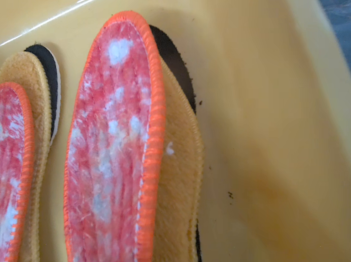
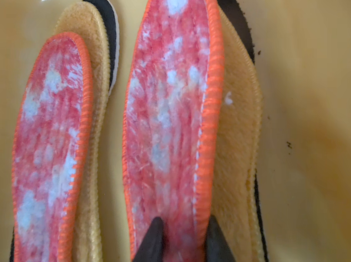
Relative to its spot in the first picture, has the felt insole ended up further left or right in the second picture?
Right
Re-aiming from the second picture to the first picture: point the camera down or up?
Up
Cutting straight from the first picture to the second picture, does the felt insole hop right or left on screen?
Right
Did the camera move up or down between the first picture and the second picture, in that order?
Down
